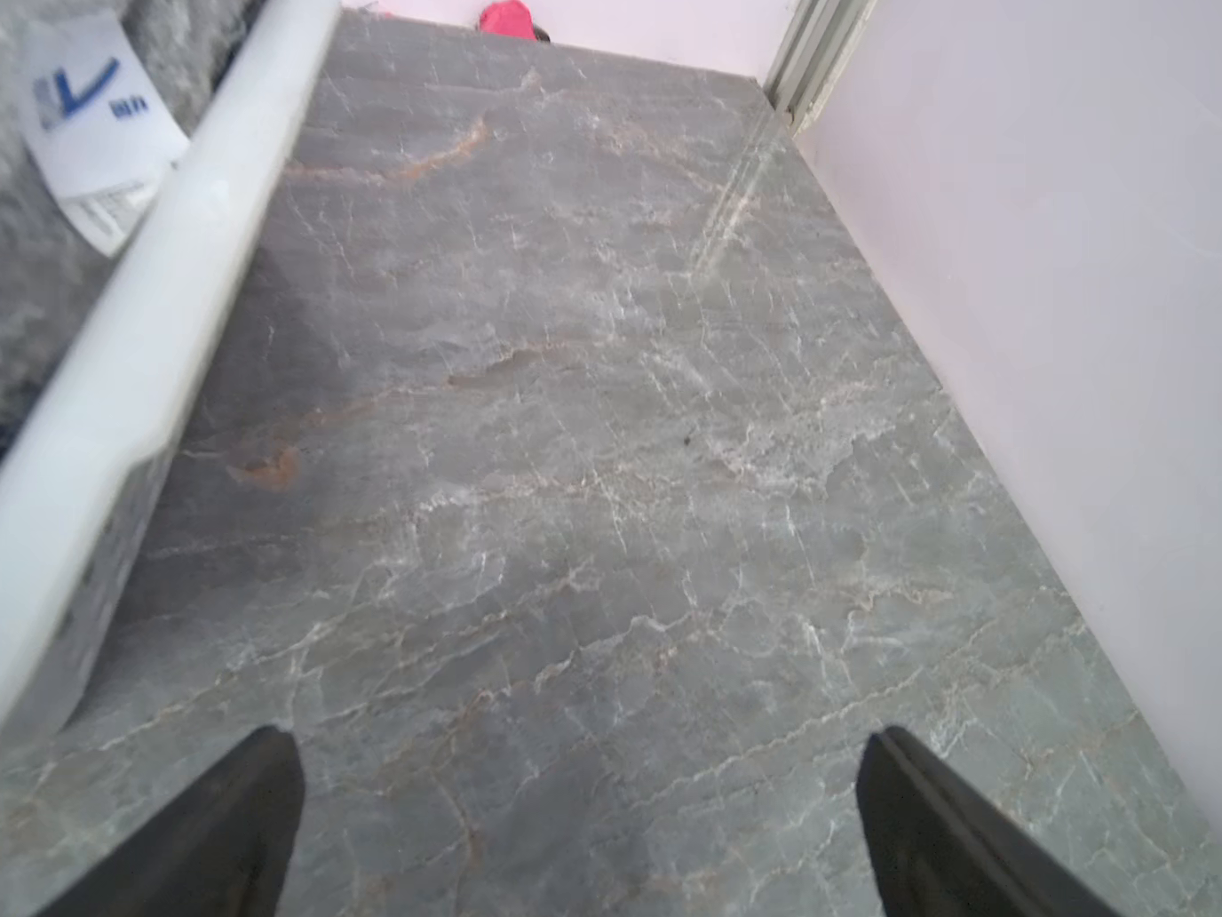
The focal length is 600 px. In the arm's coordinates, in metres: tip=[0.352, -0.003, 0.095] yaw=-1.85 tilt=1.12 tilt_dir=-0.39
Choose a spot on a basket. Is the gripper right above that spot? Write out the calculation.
Basket: pixel (178, 278)
Going straight down, the gripper lands at: (502, 830)
Gap right in the picture: about -0.076 m
Gap up in the picture: about 0.065 m
Picture right, in the arm's axes = (cos(yaw), sin(yaw)) = (cos(-1.85), sin(-1.85)) = (-0.276, -0.961)
Picture up, in the arm's axes = (-sin(yaw), cos(yaw)) = (0.961, -0.276)
Move = gap right * picture right + gap up * picture up = -0.076 * (-0.276, -0.961) + 0.065 * (0.961, -0.276) = (0.083, 0.055) m
New position = tip + move = (0.352, -0.003) + (0.083, 0.055) = (0.435, 0.052) m
Length of the move = sqrt(0.083^2 + 0.055^2) = 0.100 m
Lined up (within 0.02 m)? 0.100 >= 0.02, so no
